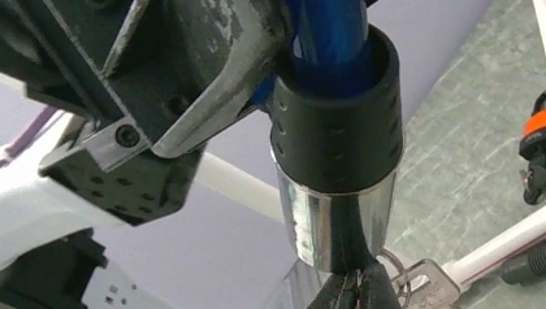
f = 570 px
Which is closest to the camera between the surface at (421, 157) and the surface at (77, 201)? The surface at (77, 201).
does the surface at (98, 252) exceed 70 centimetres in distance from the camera No.
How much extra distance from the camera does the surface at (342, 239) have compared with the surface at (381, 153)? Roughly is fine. 2 centimetres.
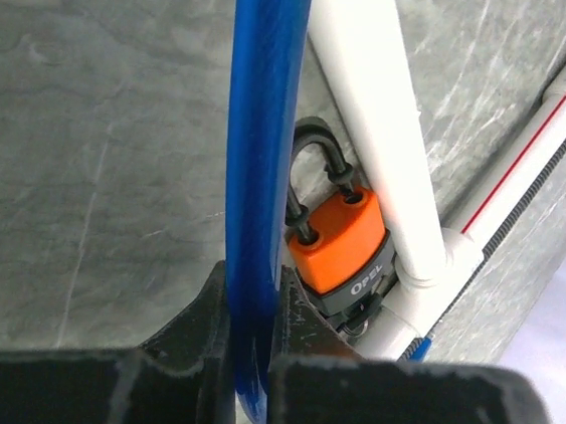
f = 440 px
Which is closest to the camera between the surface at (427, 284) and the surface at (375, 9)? The surface at (375, 9).
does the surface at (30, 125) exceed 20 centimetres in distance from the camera No.
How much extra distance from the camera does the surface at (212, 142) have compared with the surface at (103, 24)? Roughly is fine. 4 centimetres.
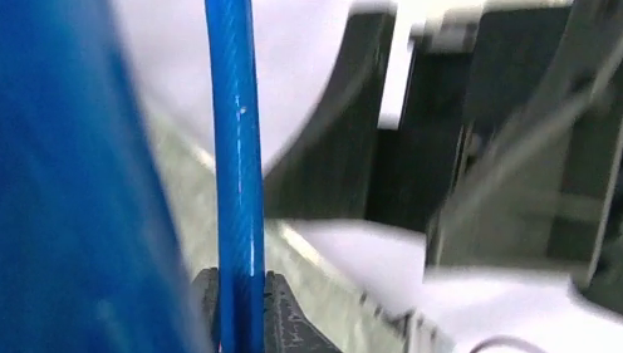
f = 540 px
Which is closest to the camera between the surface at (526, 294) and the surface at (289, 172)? The surface at (289, 172).
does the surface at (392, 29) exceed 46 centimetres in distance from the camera No.
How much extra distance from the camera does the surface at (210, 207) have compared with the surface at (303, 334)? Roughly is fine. 51 centimetres.
